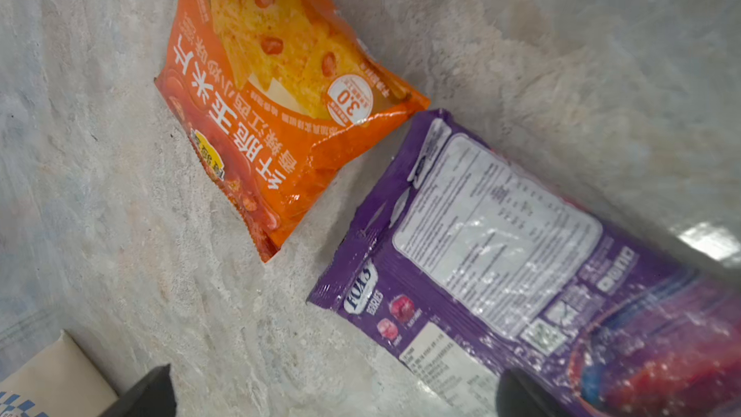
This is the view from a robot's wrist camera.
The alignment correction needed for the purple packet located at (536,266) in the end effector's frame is seven centimetres to the right and one centimetre up.
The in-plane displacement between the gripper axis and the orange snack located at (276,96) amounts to three centimetres to the left and six centimetres up.
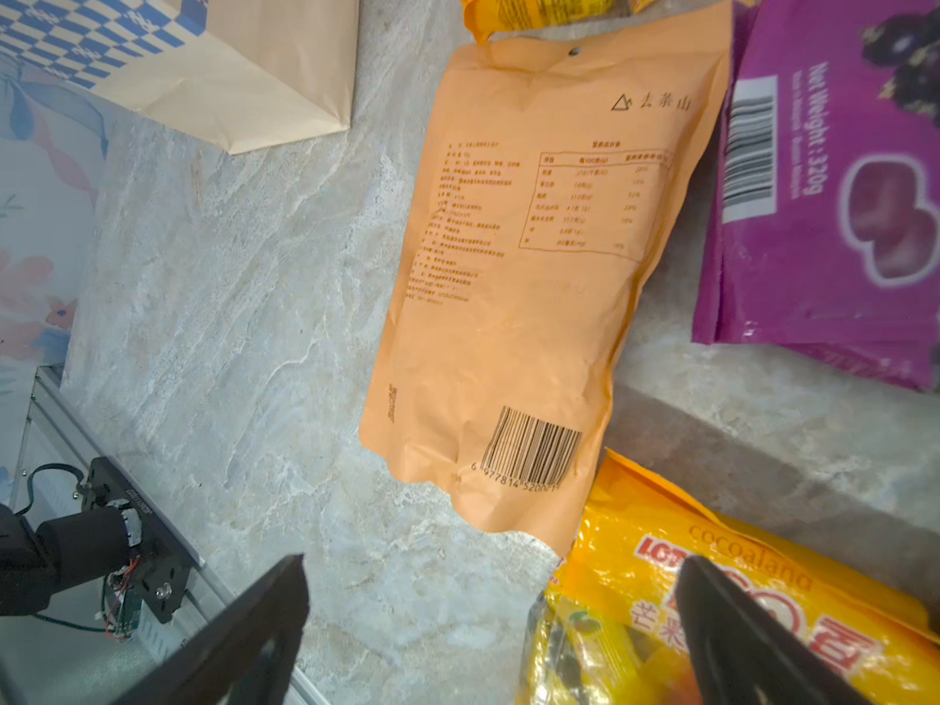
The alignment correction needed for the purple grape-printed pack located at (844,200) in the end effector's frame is eleven centimetres to the right and seven centimetres up.
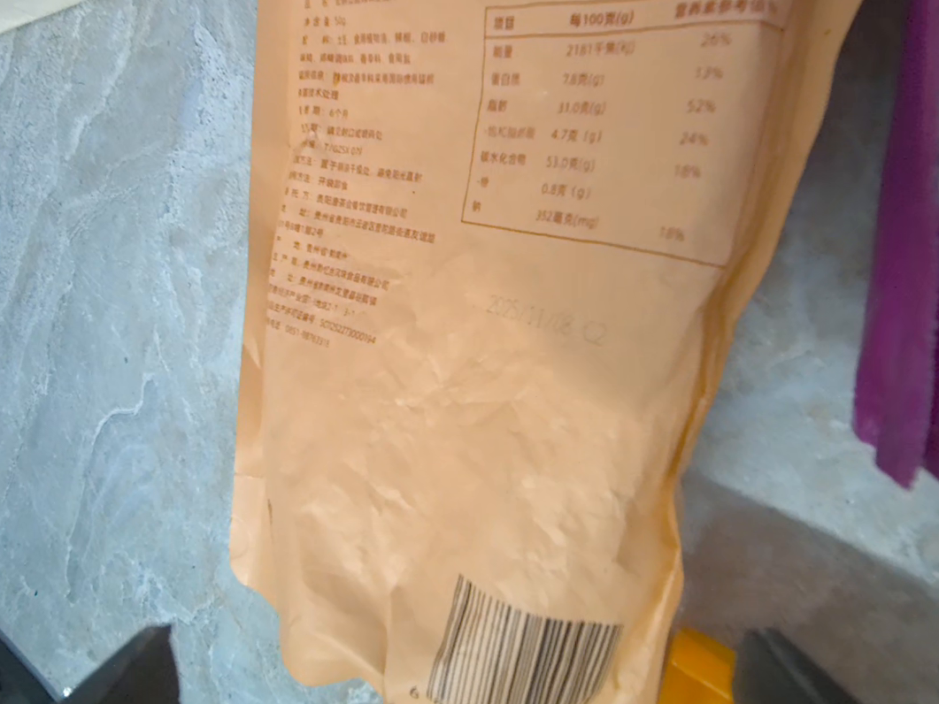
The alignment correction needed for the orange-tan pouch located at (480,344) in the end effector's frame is zero centimetres to the right and two centimetres up.
